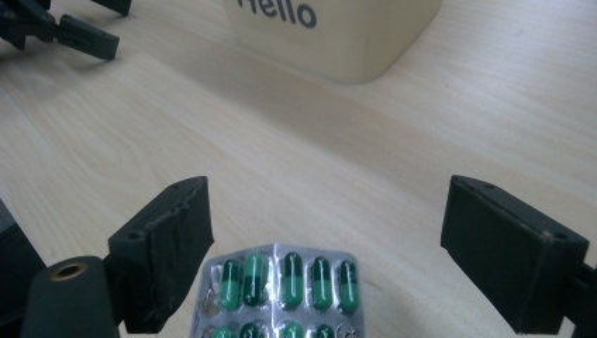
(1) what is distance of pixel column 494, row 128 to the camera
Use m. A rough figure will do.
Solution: The camera is 0.18 m from pixel column 494, row 128.
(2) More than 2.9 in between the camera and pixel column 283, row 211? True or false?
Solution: True.
